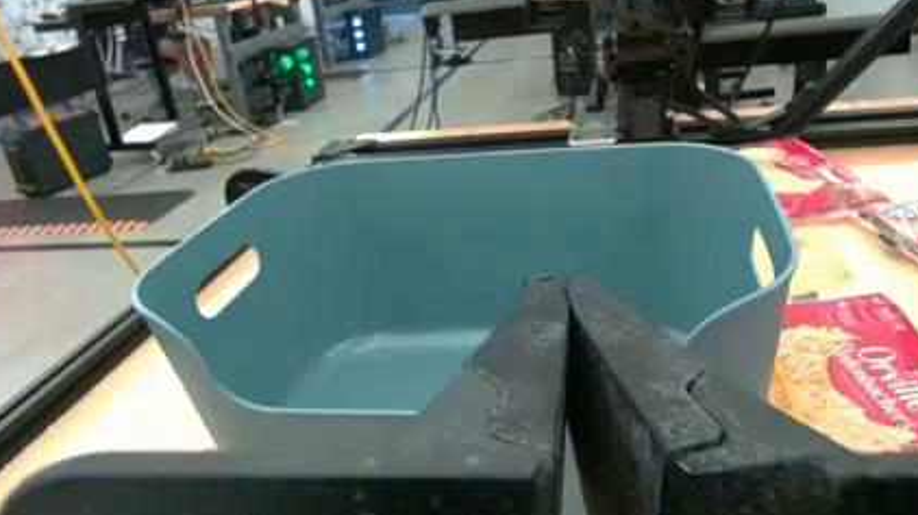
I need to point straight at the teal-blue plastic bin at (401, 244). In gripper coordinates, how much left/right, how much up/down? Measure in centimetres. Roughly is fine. 7 left, then 12 down
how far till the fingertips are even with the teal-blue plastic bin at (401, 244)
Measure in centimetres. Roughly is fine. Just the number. 31
